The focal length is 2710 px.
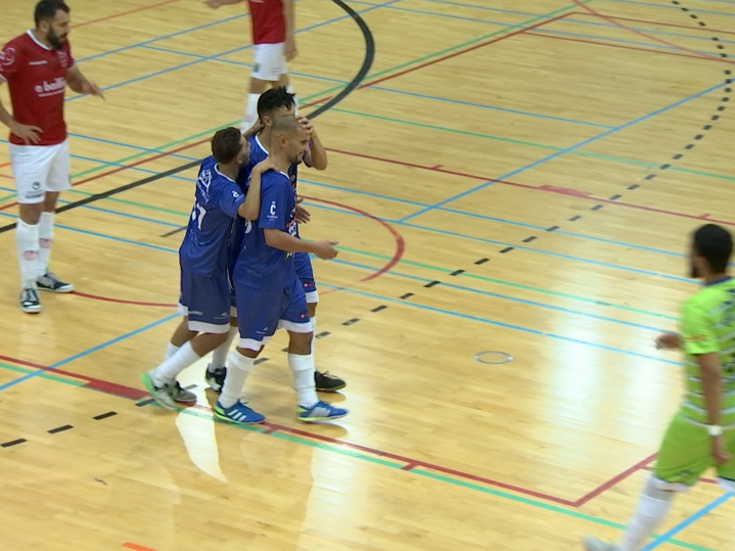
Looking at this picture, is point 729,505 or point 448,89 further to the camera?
point 448,89

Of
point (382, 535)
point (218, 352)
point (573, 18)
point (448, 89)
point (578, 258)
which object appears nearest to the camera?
point (382, 535)

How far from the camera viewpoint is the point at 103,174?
75.9ft

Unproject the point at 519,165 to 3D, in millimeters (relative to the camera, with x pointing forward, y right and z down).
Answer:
(23888, 1343, -973)

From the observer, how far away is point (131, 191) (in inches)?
878

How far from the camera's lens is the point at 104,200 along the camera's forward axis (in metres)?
21.9

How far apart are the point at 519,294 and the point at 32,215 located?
3.35 metres

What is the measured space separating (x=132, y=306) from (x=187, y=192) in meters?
4.40

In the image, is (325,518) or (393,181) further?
(393,181)

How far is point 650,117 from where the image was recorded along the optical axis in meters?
26.6

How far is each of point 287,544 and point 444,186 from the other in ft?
34.4

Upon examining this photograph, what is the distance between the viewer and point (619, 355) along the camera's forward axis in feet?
54.7

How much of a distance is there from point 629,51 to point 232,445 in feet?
58.6

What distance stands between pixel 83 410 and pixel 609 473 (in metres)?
3.12

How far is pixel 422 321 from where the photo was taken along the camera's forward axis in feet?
57.9

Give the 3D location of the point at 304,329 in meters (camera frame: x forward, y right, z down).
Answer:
(14.67, -0.34, 0.29)

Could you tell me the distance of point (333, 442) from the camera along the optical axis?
14547 mm

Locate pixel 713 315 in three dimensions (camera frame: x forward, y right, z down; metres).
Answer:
(10.44, 1.33, 0.15)

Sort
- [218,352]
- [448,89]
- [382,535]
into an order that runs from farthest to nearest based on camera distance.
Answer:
[448,89], [218,352], [382,535]

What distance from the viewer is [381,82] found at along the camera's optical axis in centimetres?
2883

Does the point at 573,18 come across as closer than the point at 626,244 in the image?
No

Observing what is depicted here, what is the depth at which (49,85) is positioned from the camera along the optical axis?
58.1 ft

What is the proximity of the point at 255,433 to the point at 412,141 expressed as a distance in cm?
1059
